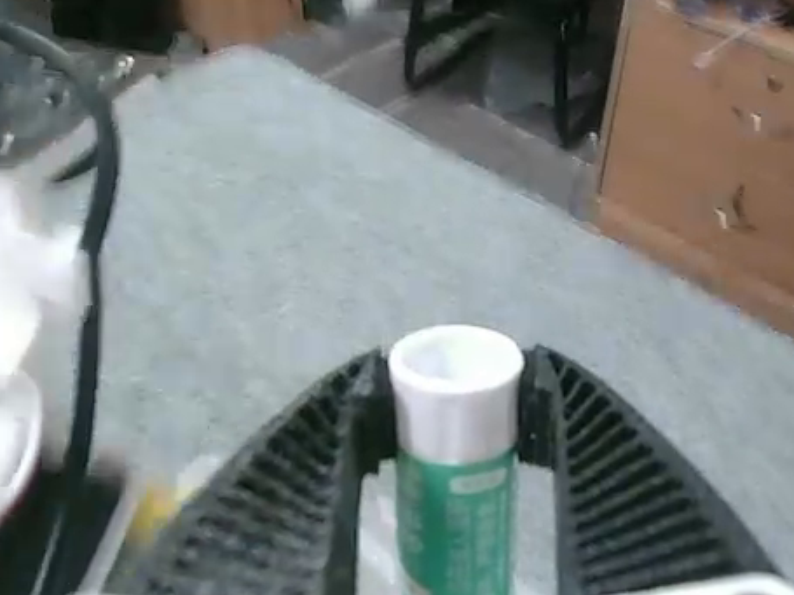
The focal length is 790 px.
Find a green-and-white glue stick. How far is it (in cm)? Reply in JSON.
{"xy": [456, 512], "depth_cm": 12.3}
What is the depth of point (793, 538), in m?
0.428
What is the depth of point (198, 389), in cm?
46.8
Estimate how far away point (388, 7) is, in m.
2.365
